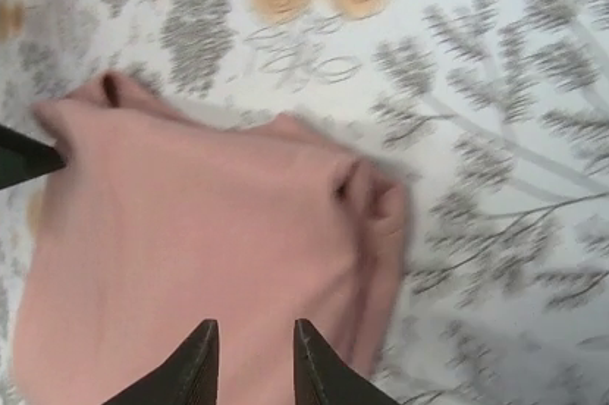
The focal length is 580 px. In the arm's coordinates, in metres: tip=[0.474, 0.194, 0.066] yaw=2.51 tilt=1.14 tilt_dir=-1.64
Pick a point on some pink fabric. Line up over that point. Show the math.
Pink fabric: at (179, 220)
Where the gripper would land: (377, 317)
Gap right in the image ≈ -0.099 m
Gap up in the image ≈ 0.034 m
Image right, in the arm's axes = (cos(yaw), sin(yaw)) = (cos(2.51), sin(2.51)) = (-0.807, 0.590)
Image up, in the arm's axes = (-sin(yaw), cos(yaw)) = (-0.590, -0.807)
Move = gap right × image right + gap up × image up = -0.099 × (-0.807, 0.590) + 0.034 × (-0.590, -0.807) = (0.060, -0.086) m
Goal = tip + move = (0.474, 0.194) + (0.060, -0.086) = (0.534, 0.108) m
Distance to move = √(0.060² + (-0.086)²) = 0.105 m
Lined up before moving (within 0.02 m)? 0.105 ≥ 0.02, so no
